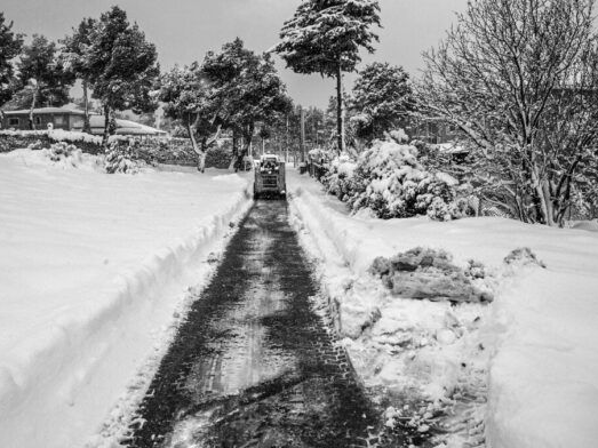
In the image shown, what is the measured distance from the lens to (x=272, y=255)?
9257mm

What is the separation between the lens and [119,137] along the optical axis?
120 ft

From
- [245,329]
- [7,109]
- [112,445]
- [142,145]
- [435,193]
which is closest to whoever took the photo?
[112,445]

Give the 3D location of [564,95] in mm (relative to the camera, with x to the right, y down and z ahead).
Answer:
(5614, -2735, 9684)

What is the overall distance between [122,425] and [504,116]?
32.7 ft

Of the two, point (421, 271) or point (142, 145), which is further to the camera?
point (142, 145)

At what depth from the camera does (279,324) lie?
17.3 feet

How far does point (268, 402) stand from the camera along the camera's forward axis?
11.4 ft

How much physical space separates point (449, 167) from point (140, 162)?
2356 cm

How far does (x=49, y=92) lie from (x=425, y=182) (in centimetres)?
5378

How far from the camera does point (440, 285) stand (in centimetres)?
512

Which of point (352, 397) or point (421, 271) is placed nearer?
point (352, 397)

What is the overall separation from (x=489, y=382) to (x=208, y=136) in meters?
41.6

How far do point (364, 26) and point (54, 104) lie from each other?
157ft

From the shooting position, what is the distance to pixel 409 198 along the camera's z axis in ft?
40.2

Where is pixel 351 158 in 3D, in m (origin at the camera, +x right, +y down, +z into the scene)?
(2.43, -3.07, 20.58)

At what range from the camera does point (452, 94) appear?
33.9 ft

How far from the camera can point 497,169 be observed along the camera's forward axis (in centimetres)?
1026

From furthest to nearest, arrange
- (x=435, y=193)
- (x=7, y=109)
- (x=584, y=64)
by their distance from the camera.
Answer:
(x=7, y=109) > (x=435, y=193) > (x=584, y=64)

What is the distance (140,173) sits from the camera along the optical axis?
25.0 m

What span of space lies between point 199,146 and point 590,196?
3479 cm

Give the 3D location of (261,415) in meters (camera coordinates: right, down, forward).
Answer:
(-0.29, 1.45, 3.28)

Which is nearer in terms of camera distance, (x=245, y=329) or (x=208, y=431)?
(x=208, y=431)
